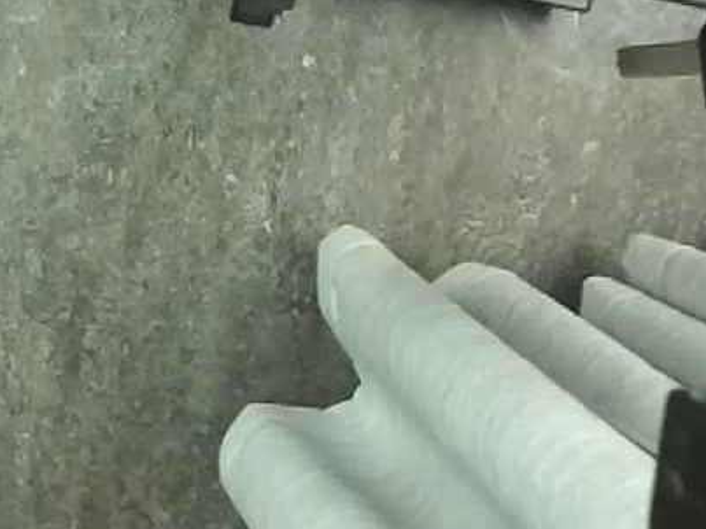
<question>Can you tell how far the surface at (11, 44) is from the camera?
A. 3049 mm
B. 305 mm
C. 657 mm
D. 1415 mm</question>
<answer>D</answer>
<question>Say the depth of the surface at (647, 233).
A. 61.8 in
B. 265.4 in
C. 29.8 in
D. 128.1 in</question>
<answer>A</answer>
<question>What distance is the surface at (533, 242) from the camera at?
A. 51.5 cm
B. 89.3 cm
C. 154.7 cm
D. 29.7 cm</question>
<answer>C</answer>
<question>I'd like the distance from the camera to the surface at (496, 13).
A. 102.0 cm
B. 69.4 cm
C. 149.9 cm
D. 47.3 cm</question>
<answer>C</answer>
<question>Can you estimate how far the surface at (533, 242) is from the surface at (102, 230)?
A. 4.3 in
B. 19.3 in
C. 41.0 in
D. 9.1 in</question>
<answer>B</answer>
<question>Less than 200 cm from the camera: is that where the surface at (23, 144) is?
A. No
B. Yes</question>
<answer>B</answer>
